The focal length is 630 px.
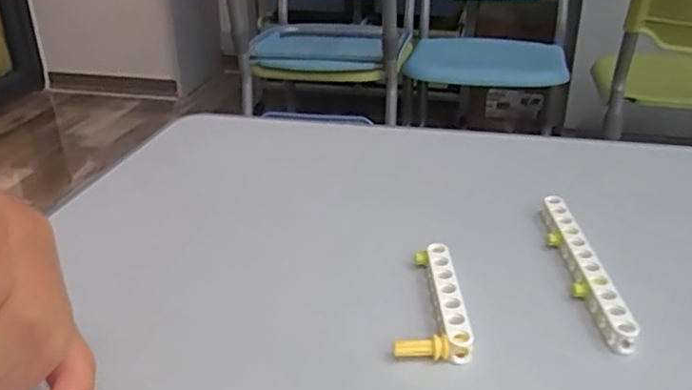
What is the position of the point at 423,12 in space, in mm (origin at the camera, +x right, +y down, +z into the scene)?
(216, -508, 1754)

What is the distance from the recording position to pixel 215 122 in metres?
0.46

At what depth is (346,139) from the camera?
1.446 ft

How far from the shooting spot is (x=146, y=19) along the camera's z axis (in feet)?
7.26

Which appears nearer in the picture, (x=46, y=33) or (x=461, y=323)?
(x=461, y=323)

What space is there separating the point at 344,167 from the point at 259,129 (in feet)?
0.23

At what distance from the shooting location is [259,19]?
206.4 centimetres

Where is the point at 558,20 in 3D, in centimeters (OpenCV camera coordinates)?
(57.7, -47.3, 169.6)

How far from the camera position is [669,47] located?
1129 mm

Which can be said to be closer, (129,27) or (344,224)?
(344,224)

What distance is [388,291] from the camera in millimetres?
415

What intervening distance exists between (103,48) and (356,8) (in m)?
0.96

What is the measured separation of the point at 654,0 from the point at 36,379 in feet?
3.82

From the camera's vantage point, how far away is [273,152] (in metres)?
0.45

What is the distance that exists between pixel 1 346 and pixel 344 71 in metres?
1.39

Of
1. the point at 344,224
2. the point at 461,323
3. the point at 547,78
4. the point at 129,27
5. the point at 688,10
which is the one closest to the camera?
the point at 461,323

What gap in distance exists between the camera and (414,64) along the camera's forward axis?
4.797 ft

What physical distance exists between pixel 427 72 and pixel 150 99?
1.17m

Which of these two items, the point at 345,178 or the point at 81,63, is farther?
the point at 81,63

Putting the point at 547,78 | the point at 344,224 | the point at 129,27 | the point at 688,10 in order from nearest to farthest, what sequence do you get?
the point at 344,224, the point at 688,10, the point at 547,78, the point at 129,27

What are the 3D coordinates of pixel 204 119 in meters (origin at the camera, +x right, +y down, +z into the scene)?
(-0.103, -0.055, 0.463)

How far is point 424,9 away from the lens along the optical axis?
1766mm

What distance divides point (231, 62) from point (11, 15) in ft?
2.55
